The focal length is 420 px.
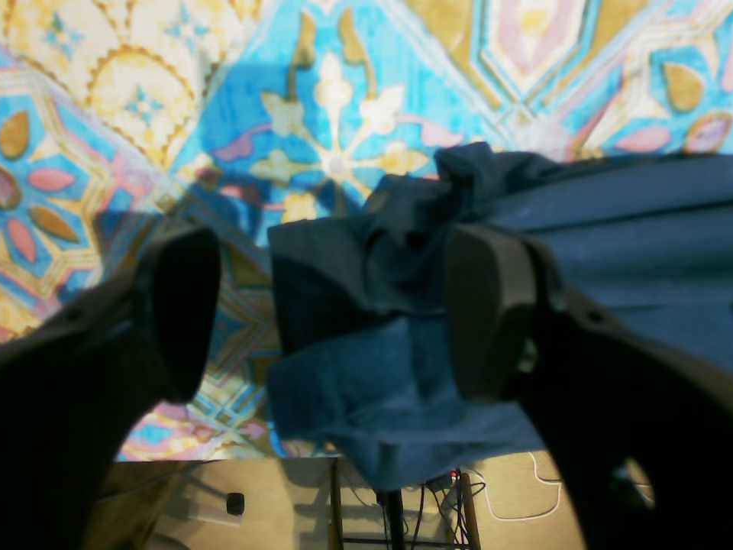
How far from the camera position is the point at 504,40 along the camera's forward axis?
12.5cm

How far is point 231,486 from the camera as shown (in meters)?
1.272

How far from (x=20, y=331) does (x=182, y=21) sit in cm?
14.9

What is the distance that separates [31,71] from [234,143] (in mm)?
67

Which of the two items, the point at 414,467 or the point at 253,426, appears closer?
the point at 414,467

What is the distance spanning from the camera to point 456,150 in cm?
13.5

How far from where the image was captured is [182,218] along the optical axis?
0.488 ft

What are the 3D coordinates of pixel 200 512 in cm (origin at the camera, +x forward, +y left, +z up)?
(130.8, 54.1, -77.2)

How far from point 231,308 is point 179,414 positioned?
0.071 m

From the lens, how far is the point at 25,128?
13.4cm

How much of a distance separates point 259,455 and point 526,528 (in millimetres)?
1529

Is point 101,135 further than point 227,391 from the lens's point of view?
No

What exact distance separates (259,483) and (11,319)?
1.278 m

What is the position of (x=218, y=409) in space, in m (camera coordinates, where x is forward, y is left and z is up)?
(0.194, 0.071, -0.064)

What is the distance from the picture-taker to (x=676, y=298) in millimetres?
128

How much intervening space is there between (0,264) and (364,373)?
156mm

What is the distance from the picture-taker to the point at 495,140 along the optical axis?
13.8cm

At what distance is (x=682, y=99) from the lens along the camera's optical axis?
0.133 metres

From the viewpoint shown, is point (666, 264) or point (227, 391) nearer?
point (666, 264)

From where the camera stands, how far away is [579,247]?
12.1 cm

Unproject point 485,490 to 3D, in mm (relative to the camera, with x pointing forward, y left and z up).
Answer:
(1322, -376, -684)

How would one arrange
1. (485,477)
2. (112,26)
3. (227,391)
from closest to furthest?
(112,26)
(227,391)
(485,477)

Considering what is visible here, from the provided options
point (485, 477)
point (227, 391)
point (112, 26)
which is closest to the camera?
point (112, 26)
